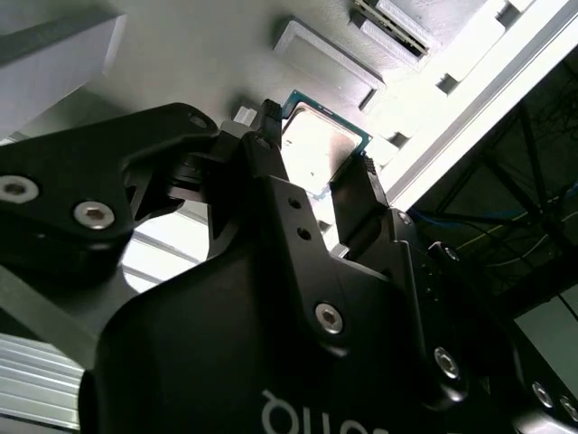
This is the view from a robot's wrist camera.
Query: what's the real distance pixel x=191, y=114 to pixel x=56, y=396
I need it in cm. A rough figure will do.
Result: Looks like 47 cm.
Query: Tell me the distance between the camera and pixel x=380, y=305. I need it in cm. A rough figure will do.
Result: Looks like 9 cm.
Query: Tell me if pixel x=287, y=154 is nearer to the camera than 20 cm. (Y/N)
Result: Y
Query: Camera distance of pixel x=114, y=142 (cm)? A rough figure will do.
Result: Roughly 8 cm.
